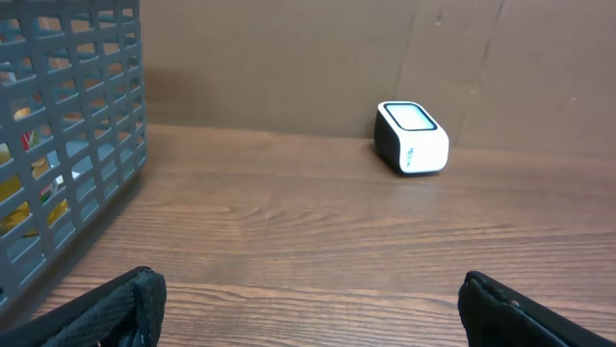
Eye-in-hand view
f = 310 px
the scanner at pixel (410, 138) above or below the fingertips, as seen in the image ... above
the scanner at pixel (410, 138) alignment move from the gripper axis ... right 0.155 m; down 0.089 m
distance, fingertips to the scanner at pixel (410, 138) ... 0.425 m
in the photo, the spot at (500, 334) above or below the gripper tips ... below
